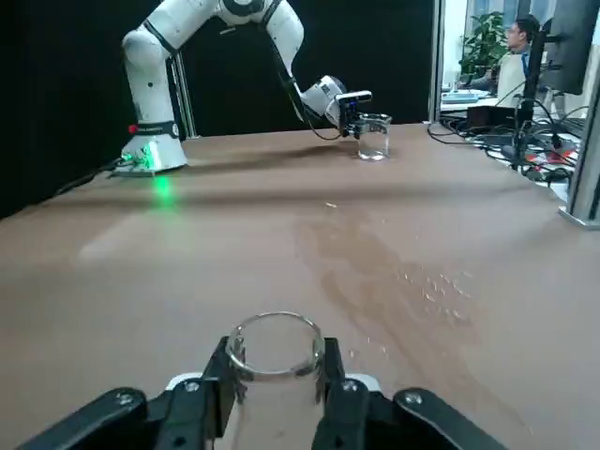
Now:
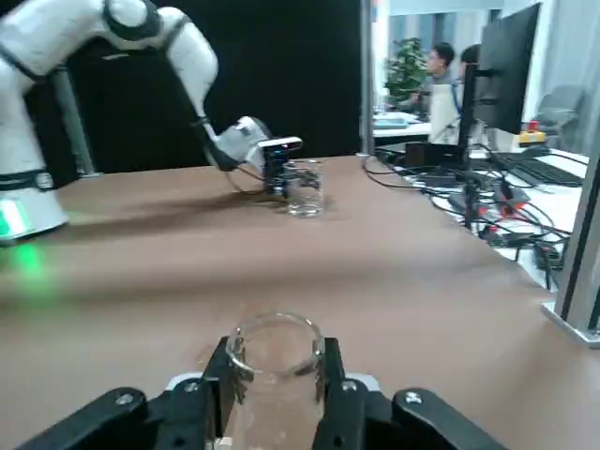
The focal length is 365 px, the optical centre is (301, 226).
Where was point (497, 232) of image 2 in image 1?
[539, 171]
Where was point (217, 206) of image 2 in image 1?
[301, 156]
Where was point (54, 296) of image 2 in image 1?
[195, 199]
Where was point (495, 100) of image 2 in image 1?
[562, 66]
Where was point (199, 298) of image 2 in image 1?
[295, 202]
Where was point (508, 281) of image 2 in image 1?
[534, 197]
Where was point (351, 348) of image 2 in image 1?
[404, 225]
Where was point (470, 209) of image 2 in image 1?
[518, 156]
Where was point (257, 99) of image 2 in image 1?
[334, 71]
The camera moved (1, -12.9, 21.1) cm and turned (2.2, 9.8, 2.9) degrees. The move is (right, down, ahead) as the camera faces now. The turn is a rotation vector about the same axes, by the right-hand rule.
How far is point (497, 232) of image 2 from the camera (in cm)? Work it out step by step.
In image 1: (539, 171)
Lens distortion: small
Without the rotation = (539, 171) rotated by (-2.2, -9.8, -2.9) degrees = (455, 180)
Shift in y = 180 − 232 = -52 px
Pixels from centre = 180 − 226 = -46 px
Depth = (focal length × move down − pixels from centre × move ahead) / shift = (365 × (-12.9) − (-46) × 21.1) / (-52) = (-4708.5 − (-970.6)) / (-52) = -3737.9 / (-52) = 71.9 cm
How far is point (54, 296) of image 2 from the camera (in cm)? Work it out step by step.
In image 1: (195, 199)
Lens distortion: small
Without the rotation = (195, 199) rotated by (-2.2, -9.8, -2.9) degrees = (122, 219)
Shift in y = 219 − 296 = -77 px
Pixels from centre = 219 − 226 = -7 px
Depth = (focal length × move down − pixels from centre × move ahead) / shift = (365 × (-12.9) − (-7) × 21.1) / (-77) = (-4708.5 − (-147.7)) / (-77) = -4560.8 / (-77) = 59.2 cm
